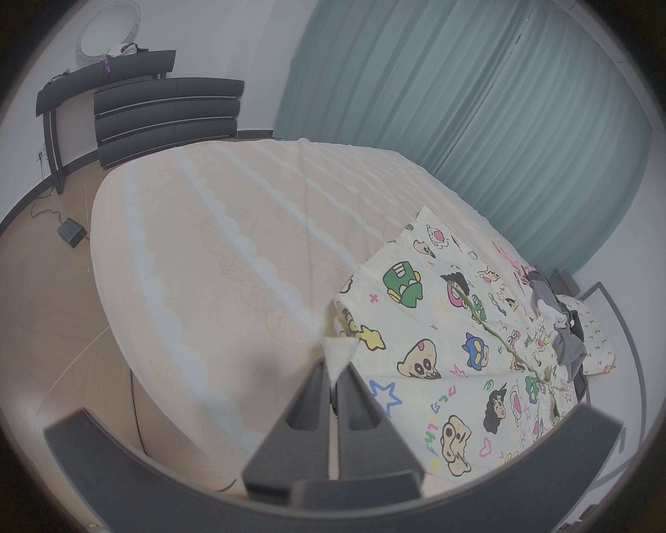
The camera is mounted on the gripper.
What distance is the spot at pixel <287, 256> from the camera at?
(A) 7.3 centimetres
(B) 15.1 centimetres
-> B
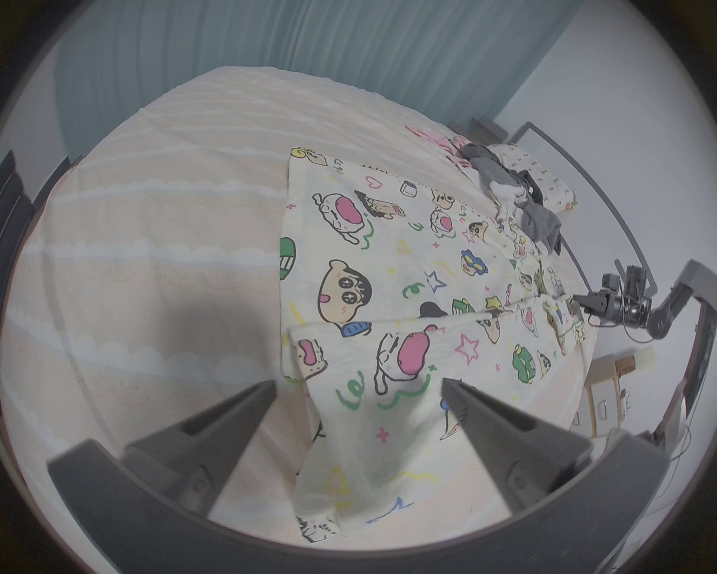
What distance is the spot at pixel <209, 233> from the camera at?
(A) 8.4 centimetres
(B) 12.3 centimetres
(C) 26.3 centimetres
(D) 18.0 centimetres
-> B
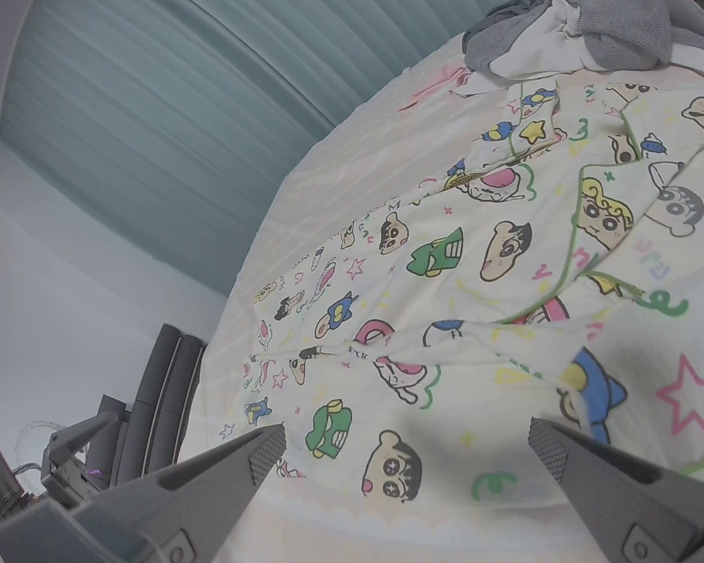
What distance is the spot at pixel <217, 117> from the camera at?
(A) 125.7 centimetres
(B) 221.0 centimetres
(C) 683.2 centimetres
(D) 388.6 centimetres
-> A
